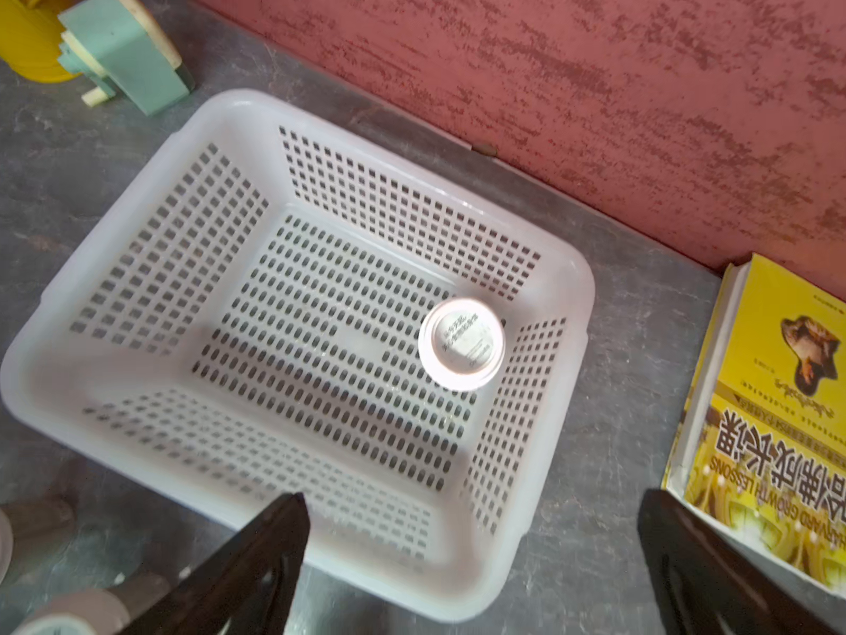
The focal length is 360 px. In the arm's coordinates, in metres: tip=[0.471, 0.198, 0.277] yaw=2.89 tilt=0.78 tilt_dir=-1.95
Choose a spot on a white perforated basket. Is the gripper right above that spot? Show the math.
White perforated basket: pixel (212, 355)
Going straight down, the gripper lands at: (436, 455)
Offset right in the image ≈ -0.213 m
Offset up in the image ≈ 0.081 m
Image right, in the arm's axes = (cos(yaw), sin(yaw)) = (cos(2.89), sin(2.89)) = (-0.969, 0.249)
Image up, in the arm's axes = (-sin(yaw), cos(yaw)) = (-0.249, -0.969)
Move = offset right × image right + offset up × image up = -0.213 × (-0.969, 0.249) + 0.081 × (-0.249, -0.969) = (0.186, -0.132) m
New position = tip + move = (0.471, 0.198) + (0.186, -0.132) = (0.657, 0.066) m
Distance to move = √(0.186² + (-0.132)²) = 0.228 m
Lined up (within 0.02 m)? 0.228 ≥ 0.02, so no
